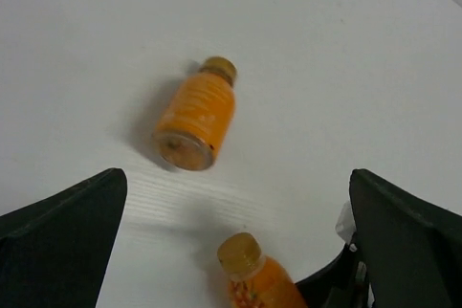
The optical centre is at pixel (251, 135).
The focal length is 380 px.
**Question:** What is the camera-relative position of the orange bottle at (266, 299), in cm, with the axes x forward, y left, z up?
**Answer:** 32.5, -1.3, -14.4

